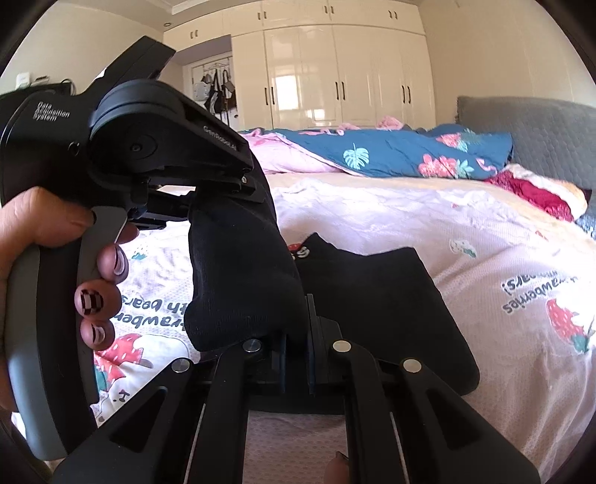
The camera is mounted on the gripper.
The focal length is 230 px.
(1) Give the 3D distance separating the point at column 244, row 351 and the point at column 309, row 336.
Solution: 2.6 centimetres
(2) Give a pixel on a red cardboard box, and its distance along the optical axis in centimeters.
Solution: Not in this picture
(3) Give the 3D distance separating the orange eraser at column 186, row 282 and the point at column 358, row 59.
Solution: Not in this picture
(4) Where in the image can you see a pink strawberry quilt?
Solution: column 465, row 238
